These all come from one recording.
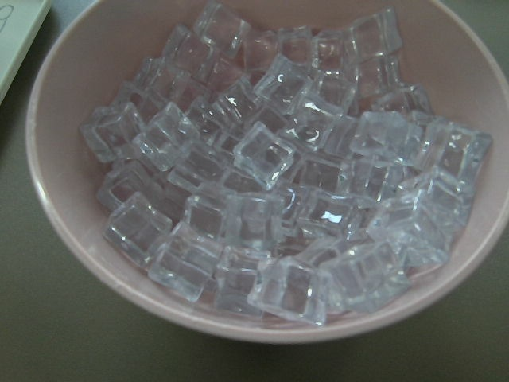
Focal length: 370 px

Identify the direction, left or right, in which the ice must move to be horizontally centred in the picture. Right.
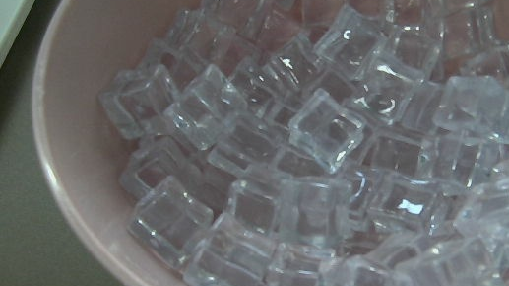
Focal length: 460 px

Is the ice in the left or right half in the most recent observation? Left.
